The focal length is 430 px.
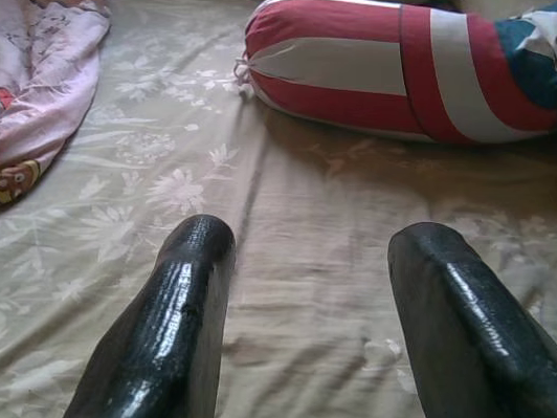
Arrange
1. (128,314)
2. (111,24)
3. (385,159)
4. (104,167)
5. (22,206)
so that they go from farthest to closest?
1. (111,24)
2. (385,159)
3. (104,167)
4. (22,206)
5. (128,314)

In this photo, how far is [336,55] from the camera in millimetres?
634

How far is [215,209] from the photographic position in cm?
56.2

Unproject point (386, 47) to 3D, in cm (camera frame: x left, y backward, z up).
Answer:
(-15.9, -62.1, 23.7)

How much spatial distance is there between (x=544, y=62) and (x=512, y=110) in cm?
8.1

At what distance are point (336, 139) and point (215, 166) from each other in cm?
21.7

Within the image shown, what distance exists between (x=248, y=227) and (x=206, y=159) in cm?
15.0

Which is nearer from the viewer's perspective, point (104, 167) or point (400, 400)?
point (400, 400)

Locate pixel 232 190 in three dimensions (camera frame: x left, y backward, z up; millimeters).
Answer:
(64, -594, 26)

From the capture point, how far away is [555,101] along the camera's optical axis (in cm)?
64.0

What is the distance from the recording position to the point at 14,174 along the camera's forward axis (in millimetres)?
521

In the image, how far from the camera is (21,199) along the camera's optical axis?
1.735 feet

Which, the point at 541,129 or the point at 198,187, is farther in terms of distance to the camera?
the point at 541,129

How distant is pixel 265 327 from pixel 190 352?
0.394m

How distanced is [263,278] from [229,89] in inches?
17.19

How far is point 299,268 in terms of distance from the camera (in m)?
0.506

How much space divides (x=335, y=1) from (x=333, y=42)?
0.077 m

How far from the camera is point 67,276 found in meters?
0.457

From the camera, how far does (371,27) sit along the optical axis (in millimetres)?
627

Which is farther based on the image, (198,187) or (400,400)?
(198,187)

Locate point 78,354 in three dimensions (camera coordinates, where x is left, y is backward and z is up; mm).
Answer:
(190, -395, -138)

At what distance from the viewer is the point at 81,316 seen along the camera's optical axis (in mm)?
424

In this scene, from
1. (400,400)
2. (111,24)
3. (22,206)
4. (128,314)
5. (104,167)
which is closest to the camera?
(128,314)
